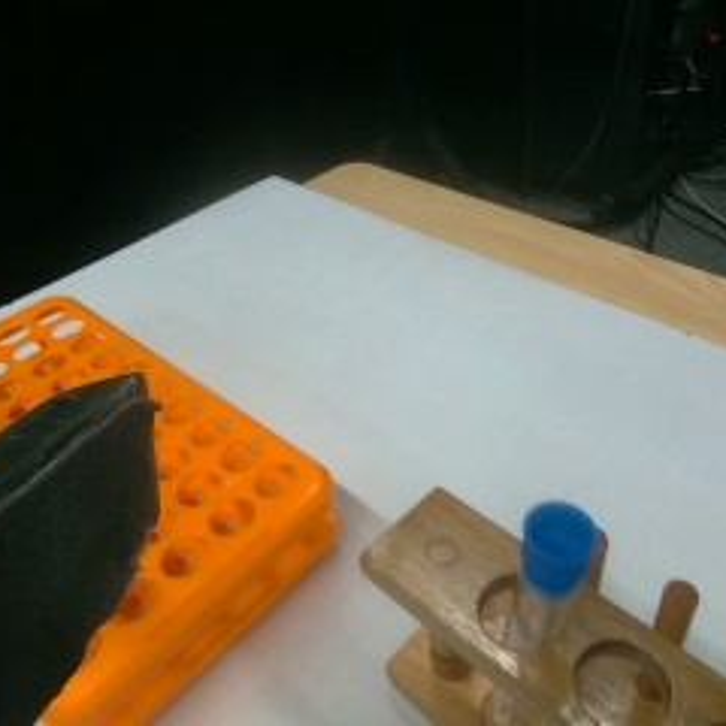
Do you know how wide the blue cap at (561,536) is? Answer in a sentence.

Measured across, the blue cap at (561,536) comes to 0.6 inches.

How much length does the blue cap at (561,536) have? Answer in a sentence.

Physically, the blue cap at (561,536) is about 0.8 inches in length.

